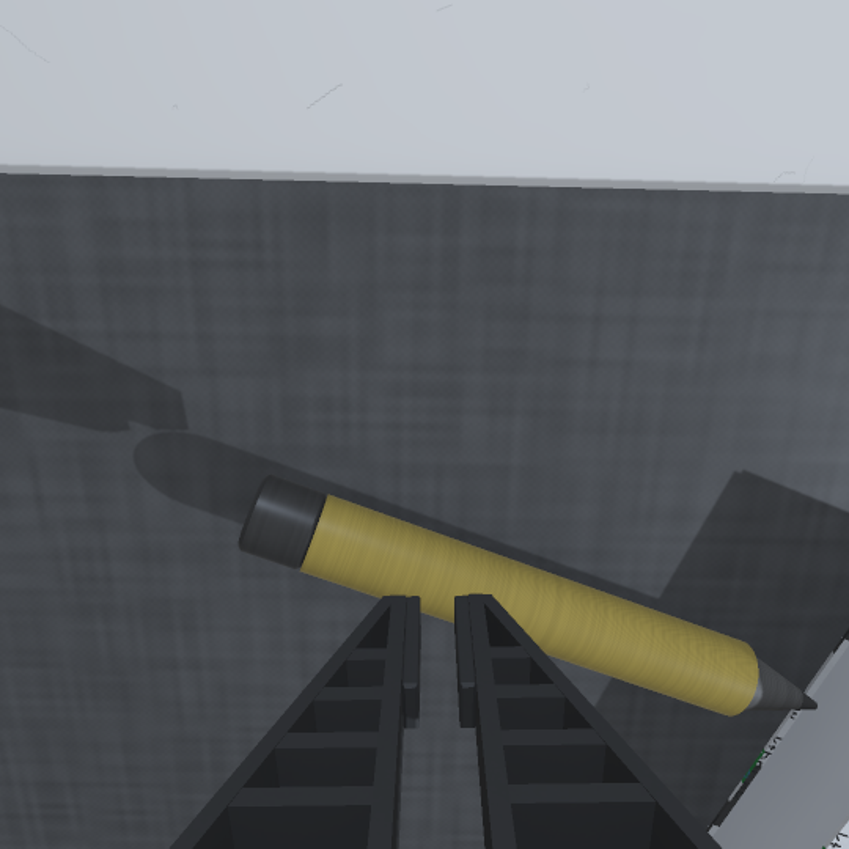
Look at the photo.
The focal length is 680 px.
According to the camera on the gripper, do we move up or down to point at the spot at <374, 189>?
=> up
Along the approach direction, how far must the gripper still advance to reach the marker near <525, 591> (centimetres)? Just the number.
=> 2.6
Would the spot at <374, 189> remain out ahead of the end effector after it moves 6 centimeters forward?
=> Nope
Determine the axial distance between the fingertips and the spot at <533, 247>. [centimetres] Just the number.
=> 4.4
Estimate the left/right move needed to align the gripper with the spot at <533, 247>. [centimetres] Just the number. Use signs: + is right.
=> 2.1
